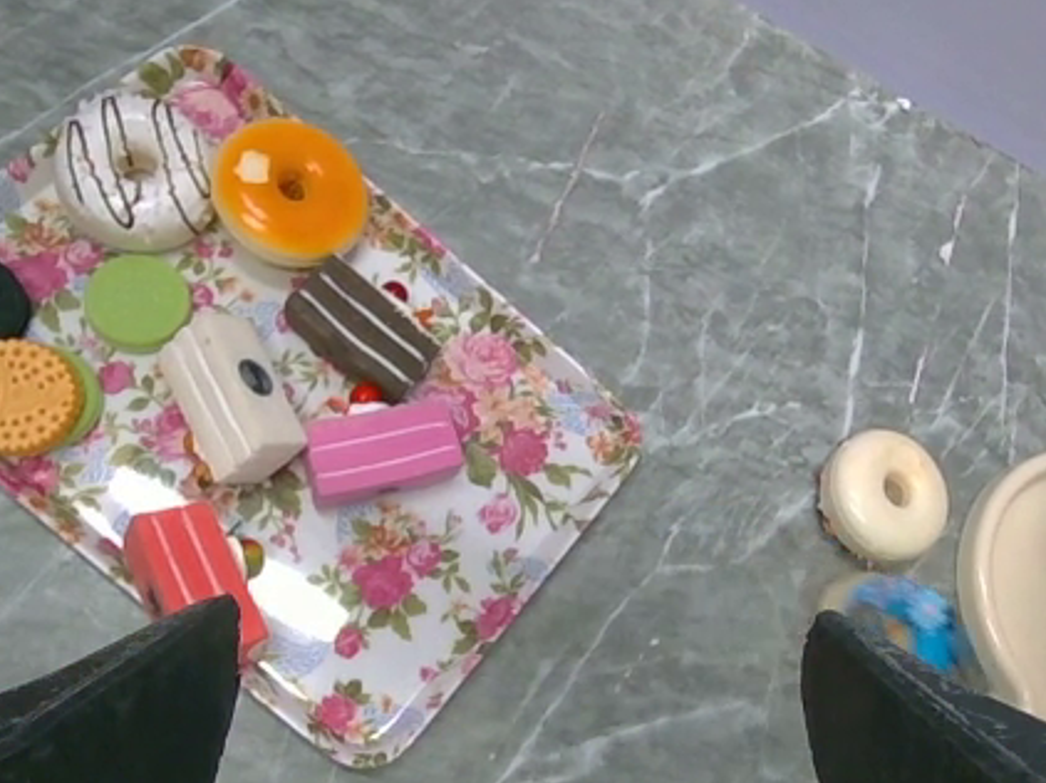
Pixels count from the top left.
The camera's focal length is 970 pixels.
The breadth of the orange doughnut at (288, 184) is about 7 centimetres.
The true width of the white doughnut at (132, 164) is 6 centimetres.
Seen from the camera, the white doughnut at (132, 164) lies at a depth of 42 centimetres.
